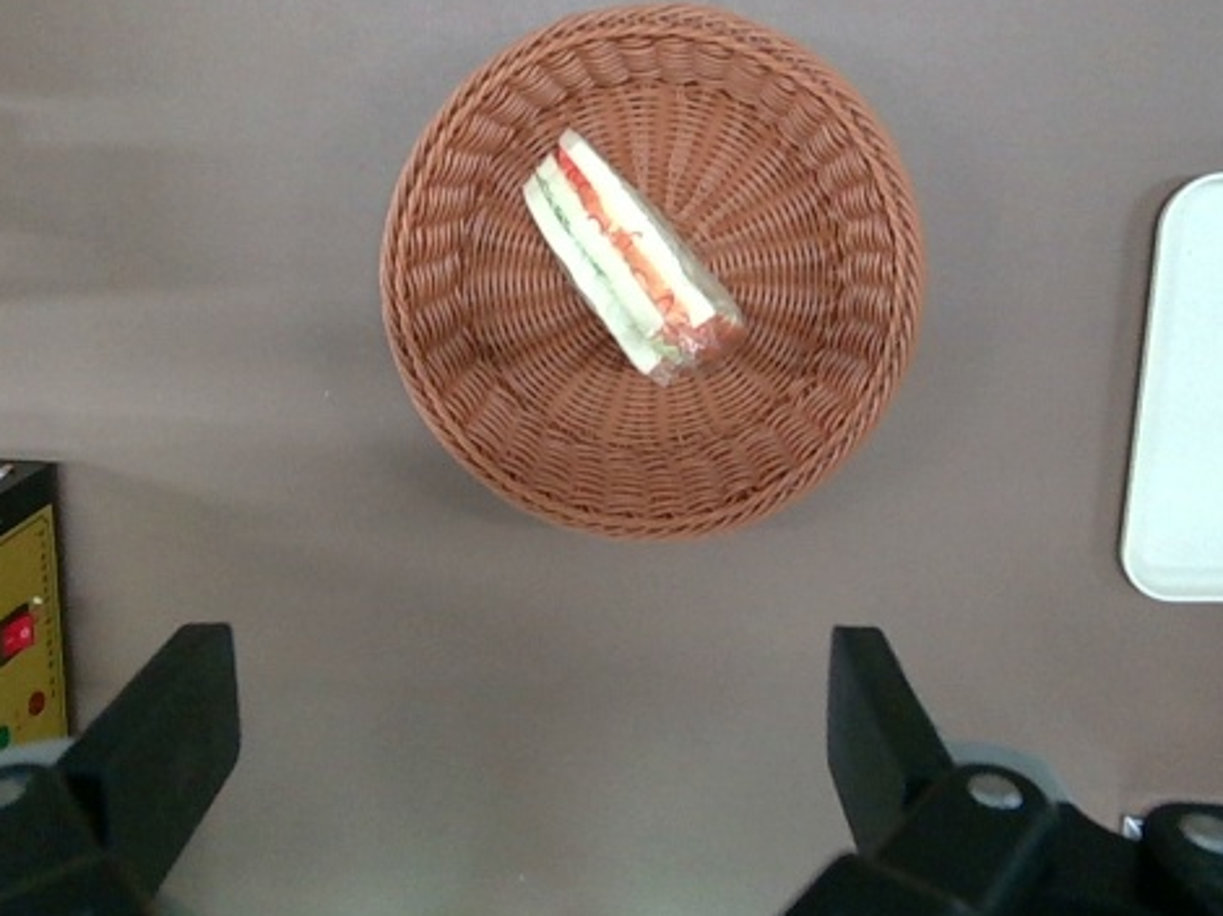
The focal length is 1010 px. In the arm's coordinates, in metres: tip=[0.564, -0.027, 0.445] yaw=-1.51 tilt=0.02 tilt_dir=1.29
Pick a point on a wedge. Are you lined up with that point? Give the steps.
Wedge: pixel (631, 256)
Where the gripper would land: (601, 317)
Offset right in the image ≈ 0.015 m
Offset up in the image ≈ 0.028 m
Image right, in the arm's axes = (cos(yaw), sin(yaw)) = (cos(-1.51), sin(-1.51)) = (0.061, -0.998)
Image up, in the arm's axes = (-sin(yaw), cos(yaw)) = (0.998, 0.061)
Move = offset right × image right + offset up × image up = 0.015 × (0.061, -0.998) + 0.028 × (0.998, 0.061) = (0.029, -0.013) m
Goal = tip + move = (0.564, -0.027) + (0.029, -0.013) = (0.593, -0.040) m
Length of the move = √(0.029² + (-0.013)²) = 0.032 m
Lined up (within 0.02 m)? 0.032 ≥ 0.02, so no
